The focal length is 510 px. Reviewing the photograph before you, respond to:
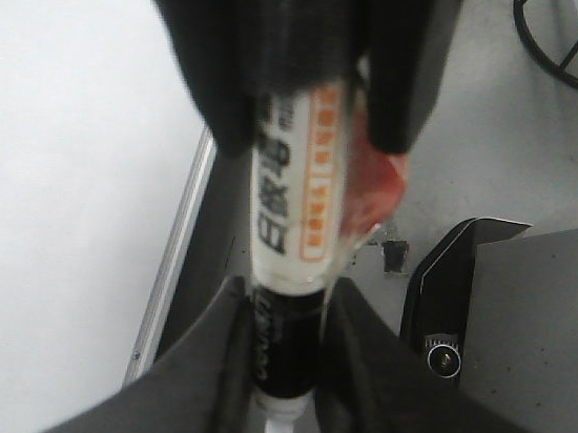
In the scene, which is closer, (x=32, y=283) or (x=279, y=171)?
(x=279, y=171)

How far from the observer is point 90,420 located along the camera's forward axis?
2.17 inches

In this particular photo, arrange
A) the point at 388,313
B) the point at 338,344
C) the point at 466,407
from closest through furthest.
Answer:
the point at 466,407 < the point at 338,344 < the point at 388,313

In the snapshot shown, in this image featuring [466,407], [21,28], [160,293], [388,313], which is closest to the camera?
[466,407]

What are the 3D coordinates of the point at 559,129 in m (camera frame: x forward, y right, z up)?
(1.043, 0.547, 0.176)

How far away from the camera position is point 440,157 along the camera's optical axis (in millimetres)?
1061

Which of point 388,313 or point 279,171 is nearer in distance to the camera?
point 279,171

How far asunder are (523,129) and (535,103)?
67mm

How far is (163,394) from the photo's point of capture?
0.062 metres

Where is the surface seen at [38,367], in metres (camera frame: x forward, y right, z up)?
(0.319, -0.152, -0.091)

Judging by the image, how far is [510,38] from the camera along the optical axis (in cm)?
112.9

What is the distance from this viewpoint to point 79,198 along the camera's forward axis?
33.3 cm

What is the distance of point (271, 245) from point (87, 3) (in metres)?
0.316

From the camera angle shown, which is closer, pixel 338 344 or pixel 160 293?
pixel 338 344

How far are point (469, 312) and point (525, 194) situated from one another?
0.352m

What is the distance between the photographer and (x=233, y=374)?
0.073 metres

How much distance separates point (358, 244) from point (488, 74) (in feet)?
3.728

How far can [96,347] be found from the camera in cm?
34.5

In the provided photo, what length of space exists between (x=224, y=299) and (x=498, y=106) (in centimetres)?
110.6

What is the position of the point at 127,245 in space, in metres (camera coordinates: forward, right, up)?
(0.359, -0.112, -0.020)

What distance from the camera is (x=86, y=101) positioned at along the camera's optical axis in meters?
0.333

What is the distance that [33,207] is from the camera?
0.313 m
